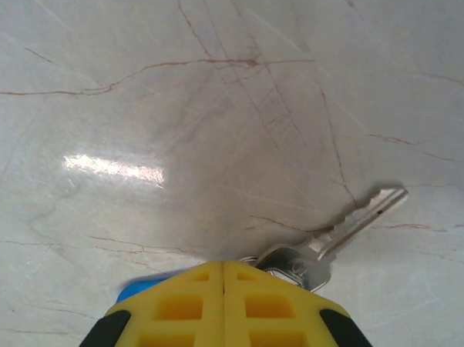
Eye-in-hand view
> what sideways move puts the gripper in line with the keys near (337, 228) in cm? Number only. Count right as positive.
3.4
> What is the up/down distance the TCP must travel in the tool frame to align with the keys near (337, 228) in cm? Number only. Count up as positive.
1.5
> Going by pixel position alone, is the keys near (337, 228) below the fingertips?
no
